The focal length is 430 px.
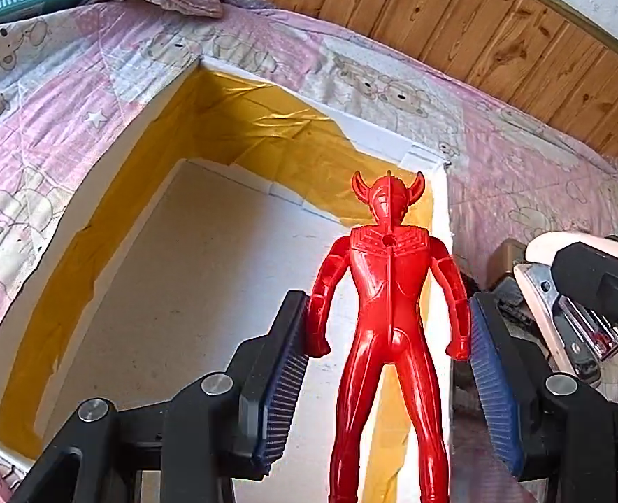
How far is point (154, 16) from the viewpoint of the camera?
51.9 centimetres

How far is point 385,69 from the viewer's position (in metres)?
0.62

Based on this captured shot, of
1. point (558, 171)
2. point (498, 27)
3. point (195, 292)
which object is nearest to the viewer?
point (195, 292)

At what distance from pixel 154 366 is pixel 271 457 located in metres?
0.24

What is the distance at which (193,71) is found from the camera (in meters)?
0.31

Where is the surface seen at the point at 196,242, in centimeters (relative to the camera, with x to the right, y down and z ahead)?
(-9.7, -0.6, 36.1)

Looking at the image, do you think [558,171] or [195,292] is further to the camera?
[558,171]

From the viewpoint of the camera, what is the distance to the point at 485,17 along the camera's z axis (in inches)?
22.15

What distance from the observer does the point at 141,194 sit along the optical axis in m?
0.33

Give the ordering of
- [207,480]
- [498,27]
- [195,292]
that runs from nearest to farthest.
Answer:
[207,480] → [195,292] → [498,27]

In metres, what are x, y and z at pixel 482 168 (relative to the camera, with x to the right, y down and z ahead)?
(0.239, -0.112, 0.554)

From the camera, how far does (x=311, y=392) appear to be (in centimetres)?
31.8

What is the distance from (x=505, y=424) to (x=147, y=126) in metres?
0.28

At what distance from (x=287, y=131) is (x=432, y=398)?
0.28 metres

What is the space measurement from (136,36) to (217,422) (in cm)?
56.2

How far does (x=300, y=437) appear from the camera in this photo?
0.965ft

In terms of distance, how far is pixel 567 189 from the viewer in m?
0.60

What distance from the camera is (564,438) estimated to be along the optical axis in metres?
0.06

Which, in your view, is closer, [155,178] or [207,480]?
[207,480]

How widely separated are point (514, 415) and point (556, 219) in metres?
0.57

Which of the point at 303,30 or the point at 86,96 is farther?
the point at 303,30

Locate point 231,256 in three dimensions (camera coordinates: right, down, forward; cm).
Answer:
(-6.6, 0.5, 36.5)

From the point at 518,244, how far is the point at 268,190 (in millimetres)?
264
